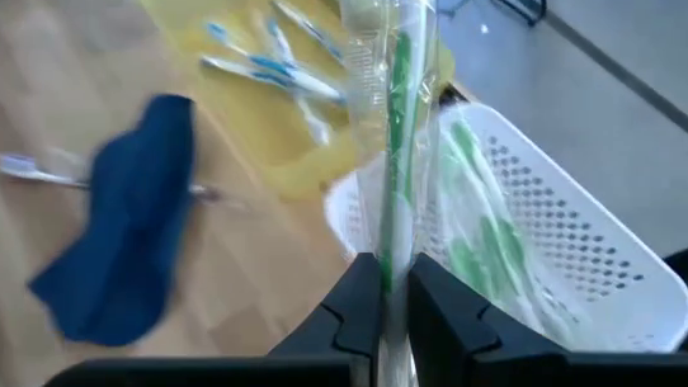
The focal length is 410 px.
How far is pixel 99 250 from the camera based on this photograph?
1.006 feet

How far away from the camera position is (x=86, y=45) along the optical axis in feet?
1.410

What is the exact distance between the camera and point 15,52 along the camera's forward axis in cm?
42.4

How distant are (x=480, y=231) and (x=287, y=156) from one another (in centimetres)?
17.8

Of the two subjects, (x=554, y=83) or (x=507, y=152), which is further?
(x=554, y=83)

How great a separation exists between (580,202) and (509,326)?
24.4 centimetres

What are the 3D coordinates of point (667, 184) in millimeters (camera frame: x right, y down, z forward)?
(1088, -30, 1338)

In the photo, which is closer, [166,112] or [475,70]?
[166,112]

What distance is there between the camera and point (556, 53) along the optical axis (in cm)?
160.7

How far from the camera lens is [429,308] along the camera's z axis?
0.075 metres

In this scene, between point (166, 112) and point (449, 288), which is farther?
point (166, 112)

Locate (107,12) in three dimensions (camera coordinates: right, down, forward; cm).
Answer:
(-25.6, -19.7, 45.1)

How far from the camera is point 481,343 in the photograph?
60 millimetres

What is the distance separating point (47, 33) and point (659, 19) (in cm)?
218.2

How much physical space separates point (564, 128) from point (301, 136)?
1352mm

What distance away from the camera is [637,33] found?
1671 millimetres

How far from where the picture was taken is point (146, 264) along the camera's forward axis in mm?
313
